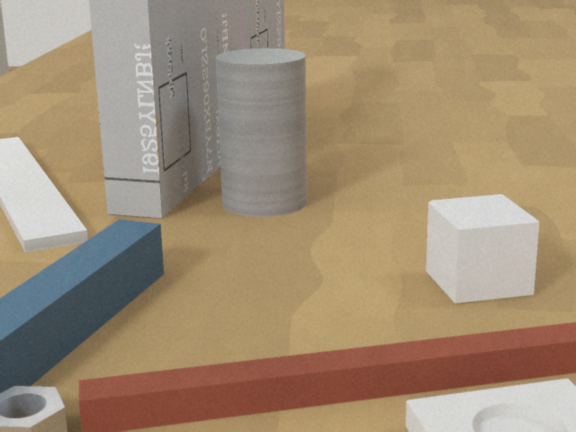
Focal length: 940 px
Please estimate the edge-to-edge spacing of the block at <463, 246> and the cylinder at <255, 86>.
about 3 inches

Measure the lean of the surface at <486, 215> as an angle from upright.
about 90°

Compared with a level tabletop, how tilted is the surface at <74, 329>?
about 90°

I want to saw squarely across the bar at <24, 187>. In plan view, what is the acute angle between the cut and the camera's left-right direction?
about 24°

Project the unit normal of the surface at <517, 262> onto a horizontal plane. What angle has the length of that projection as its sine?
about 90°

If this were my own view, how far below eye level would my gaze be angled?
about 20°

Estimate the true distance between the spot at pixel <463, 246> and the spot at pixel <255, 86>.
about 5 inches

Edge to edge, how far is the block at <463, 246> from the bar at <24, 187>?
about 5 inches

